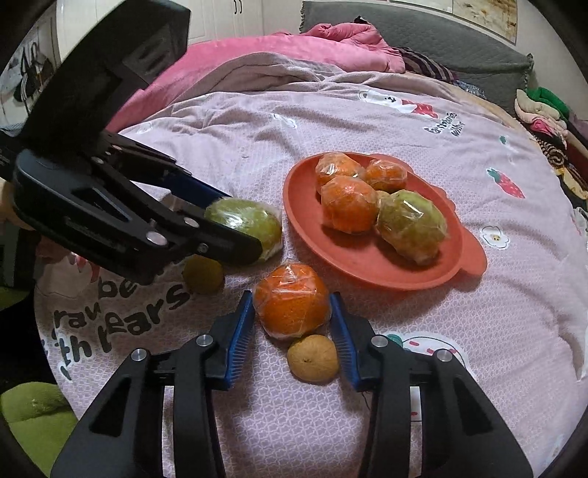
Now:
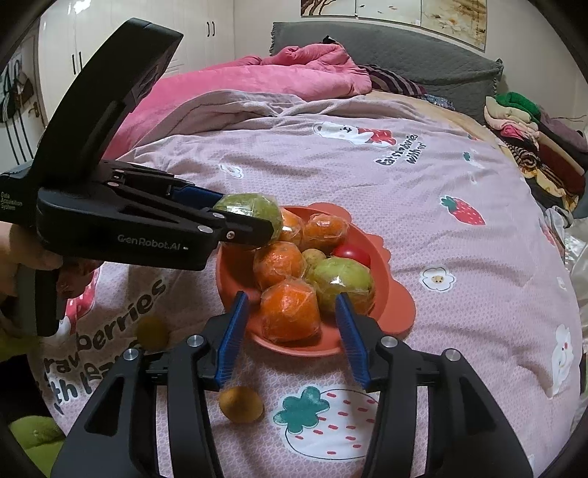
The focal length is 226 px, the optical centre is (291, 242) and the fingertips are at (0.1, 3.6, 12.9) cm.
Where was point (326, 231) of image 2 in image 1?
[391, 174]
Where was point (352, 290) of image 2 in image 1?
[435, 226]
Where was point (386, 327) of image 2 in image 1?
[468, 268]
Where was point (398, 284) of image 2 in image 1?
[469, 232]
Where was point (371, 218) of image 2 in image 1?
[429, 174]
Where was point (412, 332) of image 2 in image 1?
[482, 282]
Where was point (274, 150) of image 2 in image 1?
[326, 107]
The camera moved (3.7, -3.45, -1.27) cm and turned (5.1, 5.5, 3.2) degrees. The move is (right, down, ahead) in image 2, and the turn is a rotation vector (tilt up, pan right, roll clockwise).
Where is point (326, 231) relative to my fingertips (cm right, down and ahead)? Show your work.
Match in image 1: (391, 174)
Lens distortion: too large to triangulate
Depth by eye ~ 18.9 cm
Right of the camera = (x - centre x) * depth / focal length = (326 - 291) * 18.9 / 226 = 2.9 cm
Down from the camera = (y - centre y) * depth / focal length = (231 - 242) * 18.9 / 226 = -0.9 cm
From the fingertips = (right, down, depth) - fingertips = (2.9, -0.9, 18.9) - (0.1, 3.6, 12.9) = (2.8, -4.5, 6.0) cm
Is that point where the fingertips would close? no
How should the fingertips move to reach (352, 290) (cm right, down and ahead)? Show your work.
Match in image 1: (435, 226)
Lens distortion: too large to triangulate
Depth by eye ~ 13.9 cm
Right of the camera ~ 3.9 cm
Down from the camera ~ 3.1 cm
From the fingertips = (right, down, depth) - fingertips = (3.9, 3.1, 13.9) - (0.1, 3.6, 12.9) = (3.8, -0.5, 1.0) cm
Is that point where the fingertips would close? maybe
